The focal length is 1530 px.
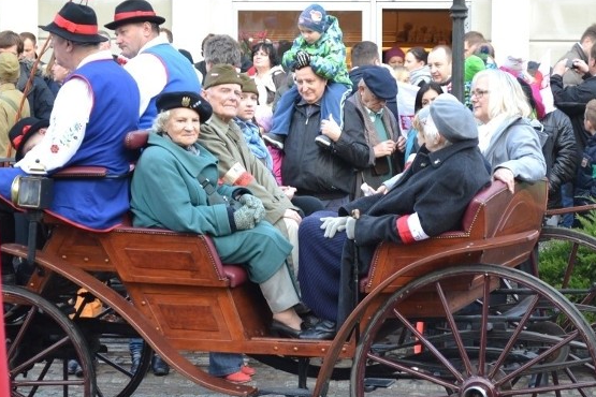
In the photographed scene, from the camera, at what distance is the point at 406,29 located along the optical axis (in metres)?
15.8

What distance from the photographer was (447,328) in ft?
21.1

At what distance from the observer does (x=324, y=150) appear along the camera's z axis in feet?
28.0

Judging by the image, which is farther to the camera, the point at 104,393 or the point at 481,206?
the point at 104,393

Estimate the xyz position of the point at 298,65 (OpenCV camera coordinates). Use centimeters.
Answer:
(0, -75, 866)

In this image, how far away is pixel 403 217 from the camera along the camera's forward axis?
6056 millimetres

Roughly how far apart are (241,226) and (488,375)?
1203 mm

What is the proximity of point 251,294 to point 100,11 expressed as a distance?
9.40m

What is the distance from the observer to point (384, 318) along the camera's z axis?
6111 mm

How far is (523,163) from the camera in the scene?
21.0 feet

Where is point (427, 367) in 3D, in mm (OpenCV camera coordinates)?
(528, 687, 6218)

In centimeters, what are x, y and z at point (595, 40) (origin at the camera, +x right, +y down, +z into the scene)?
(212, -113, 1087)

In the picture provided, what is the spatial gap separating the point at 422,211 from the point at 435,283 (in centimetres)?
30

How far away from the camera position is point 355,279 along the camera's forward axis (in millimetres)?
6315

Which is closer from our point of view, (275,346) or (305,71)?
(275,346)

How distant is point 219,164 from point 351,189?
167 centimetres

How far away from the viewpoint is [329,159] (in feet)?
28.1

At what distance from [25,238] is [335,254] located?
5.51 ft

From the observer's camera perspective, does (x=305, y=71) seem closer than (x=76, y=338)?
No

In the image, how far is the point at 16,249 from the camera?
6482 mm

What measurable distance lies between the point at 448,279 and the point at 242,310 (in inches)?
34.8
